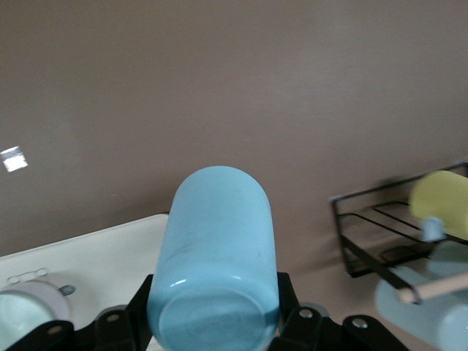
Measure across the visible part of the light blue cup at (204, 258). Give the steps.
Actual size ≈ 5.7 cm
Edge pixels: (159, 258), (275, 258)
Size in pixels = 275 - 159 = 116 px
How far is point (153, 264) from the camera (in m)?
0.43
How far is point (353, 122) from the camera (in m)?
0.42
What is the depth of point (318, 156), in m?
0.43
